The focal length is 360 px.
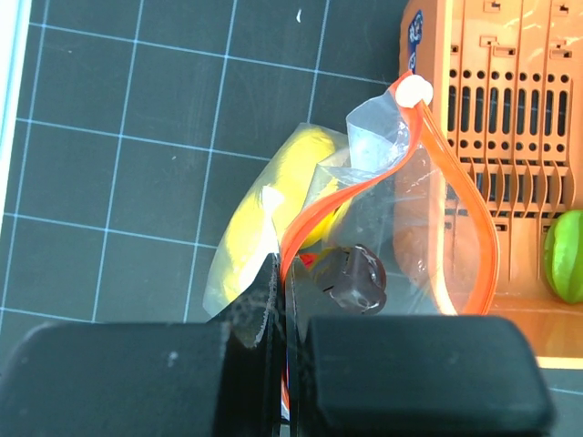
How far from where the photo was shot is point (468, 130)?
393 millimetres

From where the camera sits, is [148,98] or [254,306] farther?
[148,98]

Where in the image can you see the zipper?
(489, 246)

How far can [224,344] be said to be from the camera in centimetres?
3.3

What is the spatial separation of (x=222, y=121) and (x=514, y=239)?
35.2 cm

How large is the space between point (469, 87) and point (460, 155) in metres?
0.076

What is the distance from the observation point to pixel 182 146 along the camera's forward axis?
0.405m

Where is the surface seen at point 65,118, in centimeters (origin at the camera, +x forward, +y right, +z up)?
(40.1, -25.7, 11.5)

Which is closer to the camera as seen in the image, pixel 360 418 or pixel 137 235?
pixel 360 418

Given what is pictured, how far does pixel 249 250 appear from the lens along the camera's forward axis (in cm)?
28.6

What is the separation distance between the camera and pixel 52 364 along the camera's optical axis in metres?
0.031

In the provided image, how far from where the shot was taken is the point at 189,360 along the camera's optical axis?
32mm

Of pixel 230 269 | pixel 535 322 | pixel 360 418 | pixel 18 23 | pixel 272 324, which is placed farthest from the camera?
pixel 18 23

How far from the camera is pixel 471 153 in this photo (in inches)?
15.45

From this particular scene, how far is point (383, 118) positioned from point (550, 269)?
12.66 inches

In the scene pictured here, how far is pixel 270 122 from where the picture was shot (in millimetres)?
406

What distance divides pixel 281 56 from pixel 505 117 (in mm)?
260

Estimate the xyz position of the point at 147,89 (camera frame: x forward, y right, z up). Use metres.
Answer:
(0.402, -0.164, 0.148)
